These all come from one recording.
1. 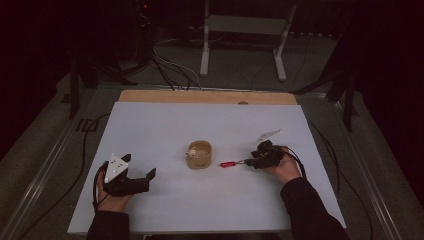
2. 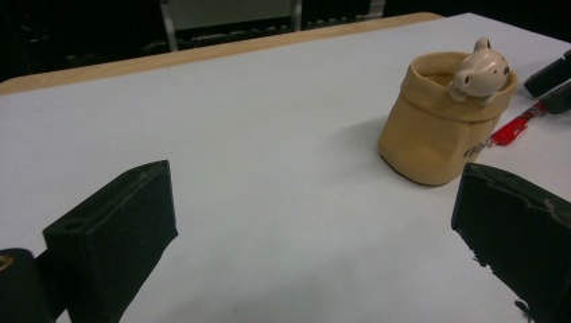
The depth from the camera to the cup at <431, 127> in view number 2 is 20.0 cm.
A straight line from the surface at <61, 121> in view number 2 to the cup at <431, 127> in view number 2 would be 33.0 cm long.
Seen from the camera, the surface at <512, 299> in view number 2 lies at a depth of 16.6 cm.
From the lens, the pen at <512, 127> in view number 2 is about 27.5 cm away.
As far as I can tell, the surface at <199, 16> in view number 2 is 164.8 cm from the camera.
